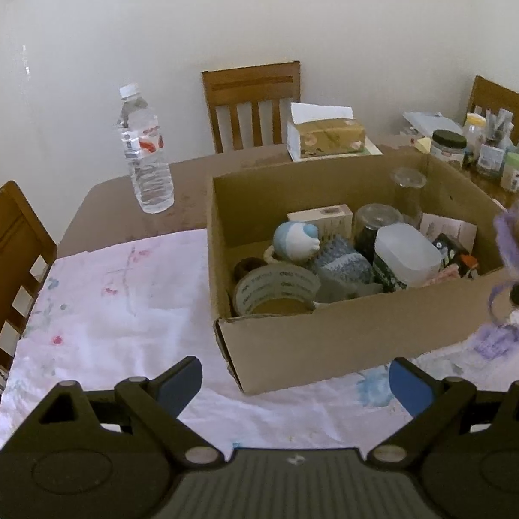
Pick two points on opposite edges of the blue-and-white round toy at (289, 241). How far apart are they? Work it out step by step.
Real span ≈ 5.1 cm
Edges: (272, 240), (319, 245)
Span in pixels = √((319 − 272)² + (245 − 240)²) = 47 px
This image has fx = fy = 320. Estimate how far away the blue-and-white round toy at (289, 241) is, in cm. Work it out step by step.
Distance = focal length × real span ÷ span in pixels = 320 × 5.1 ÷ 47 = 34.7 cm
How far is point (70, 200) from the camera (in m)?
1.207
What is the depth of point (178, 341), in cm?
30.5
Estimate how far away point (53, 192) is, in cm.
114.9
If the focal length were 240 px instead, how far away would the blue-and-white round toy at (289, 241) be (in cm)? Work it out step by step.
Distance = focal length × real span ÷ span in pixels = 240 × 5.1 ÷ 47 = 26.0 cm
